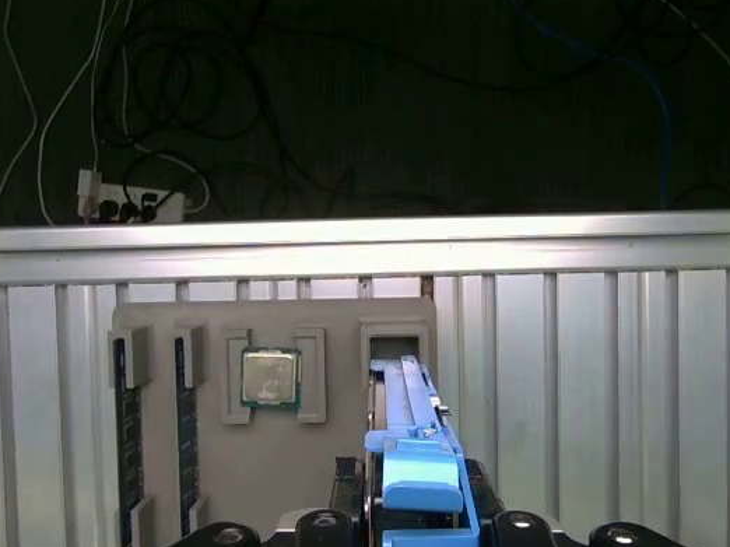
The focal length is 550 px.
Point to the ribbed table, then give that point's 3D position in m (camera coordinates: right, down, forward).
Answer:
(632, 416), at (0.175, 0.093, 0.354)

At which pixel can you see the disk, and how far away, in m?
(409, 416), 0.170 m

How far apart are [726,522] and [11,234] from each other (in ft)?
1.65

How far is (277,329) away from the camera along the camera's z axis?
347mm

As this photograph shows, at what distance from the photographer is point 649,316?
1.156 ft

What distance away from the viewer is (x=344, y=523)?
4.18 inches

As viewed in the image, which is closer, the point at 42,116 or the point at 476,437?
the point at 476,437

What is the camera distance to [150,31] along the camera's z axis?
1175mm

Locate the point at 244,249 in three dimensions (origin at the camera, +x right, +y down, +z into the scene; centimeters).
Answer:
(-7.8, -1.5, 35.9)

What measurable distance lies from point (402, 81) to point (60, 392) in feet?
3.20

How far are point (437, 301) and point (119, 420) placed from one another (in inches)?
8.08

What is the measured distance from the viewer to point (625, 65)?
115.9 centimetres

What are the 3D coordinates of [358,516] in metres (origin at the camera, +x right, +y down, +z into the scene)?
(-0.001, 0.051, 0.116)

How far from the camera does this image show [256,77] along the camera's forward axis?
3.840 ft

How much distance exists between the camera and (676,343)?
0.35 m

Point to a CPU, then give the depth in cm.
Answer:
[270, 377], 34.0 cm

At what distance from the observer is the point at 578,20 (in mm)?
1155

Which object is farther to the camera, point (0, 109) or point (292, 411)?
point (0, 109)

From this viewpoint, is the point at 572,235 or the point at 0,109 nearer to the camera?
the point at 572,235

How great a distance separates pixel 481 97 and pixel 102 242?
0.97m

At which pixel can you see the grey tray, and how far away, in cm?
[340,332], 34.9 cm
